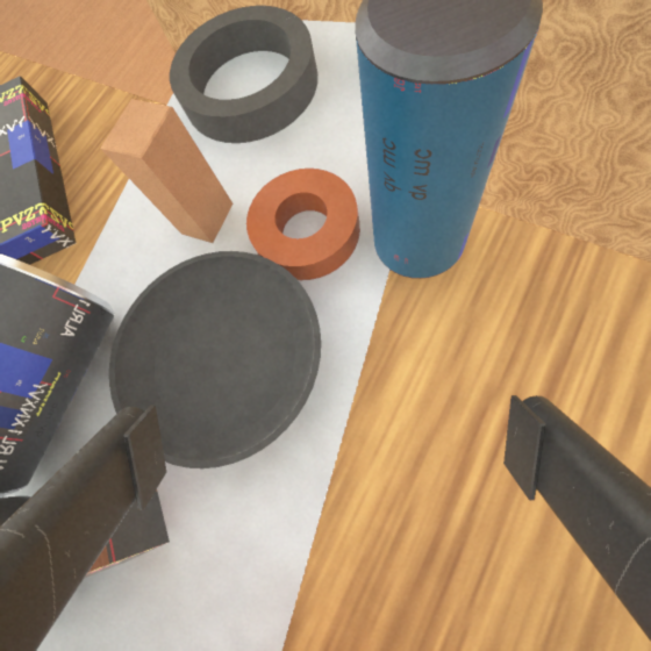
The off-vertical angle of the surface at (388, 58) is 45 degrees.
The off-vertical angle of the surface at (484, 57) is 45 degrees.
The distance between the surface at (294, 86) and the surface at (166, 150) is 0.113 m.
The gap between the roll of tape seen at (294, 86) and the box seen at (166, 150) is 0.047 m.
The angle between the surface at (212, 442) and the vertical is 50 degrees.
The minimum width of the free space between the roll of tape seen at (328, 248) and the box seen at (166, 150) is 0.024 m.
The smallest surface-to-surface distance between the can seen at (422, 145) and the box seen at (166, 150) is 0.100 m.
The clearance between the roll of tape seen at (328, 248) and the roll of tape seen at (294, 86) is 0.053 m.
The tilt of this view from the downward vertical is 21 degrees.
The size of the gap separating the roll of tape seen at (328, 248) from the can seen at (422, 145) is 0.010 m.
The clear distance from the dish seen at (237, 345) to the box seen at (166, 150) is 0.020 m.
